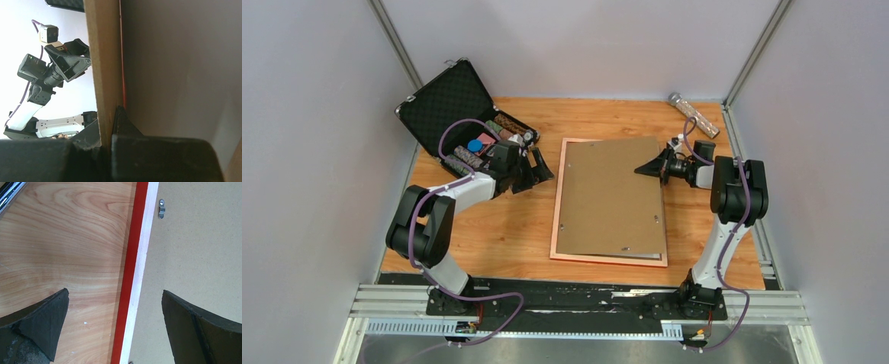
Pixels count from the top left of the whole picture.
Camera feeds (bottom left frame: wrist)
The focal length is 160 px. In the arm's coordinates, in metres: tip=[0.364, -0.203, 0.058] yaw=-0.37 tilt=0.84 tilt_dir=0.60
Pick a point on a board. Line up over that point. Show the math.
Board: pixel (210, 250)
Spot straight below the gripper: (91, 280)
Error right in the image ≈ 0.207 m
Error up in the image ≈ 0.031 m
Image right, in the arm's axes = (cos(yaw), sin(yaw)) = (cos(-0.37), sin(-0.37)) = (0.932, -0.362)
Image up, in the arm's axes = (-sin(yaw), cos(yaw)) = (0.362, 0.932)
Move = error right · image right + error up · image up = 0.207 · (0.932, -0.362) + 0.031 · (0.362, 0.932) = (0.204, -0.046) m
New position = tip + move = (0.364, -0.203) + (0.204, -0.046) = (0.568, -0.249) m
Distance to move = √(0.204² + (-0.046)²) = 0.209 m
Lined up already (within 0.02 m)? 0.209 ≥ 0.02, so no
